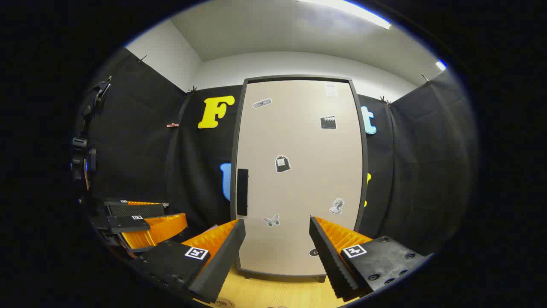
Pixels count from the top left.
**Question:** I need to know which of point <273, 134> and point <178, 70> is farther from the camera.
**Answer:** Point <178, 70>.

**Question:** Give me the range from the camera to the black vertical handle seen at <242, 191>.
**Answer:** 14.1 inches.

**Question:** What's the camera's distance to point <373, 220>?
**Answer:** 29.1 inches.

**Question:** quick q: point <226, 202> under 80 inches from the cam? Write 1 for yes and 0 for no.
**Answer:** 1

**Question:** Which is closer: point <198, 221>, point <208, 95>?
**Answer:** Point <198, 221>.

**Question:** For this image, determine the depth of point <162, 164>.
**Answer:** 30.8 inches.

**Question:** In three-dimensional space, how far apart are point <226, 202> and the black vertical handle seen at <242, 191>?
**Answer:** 21.1 inches.

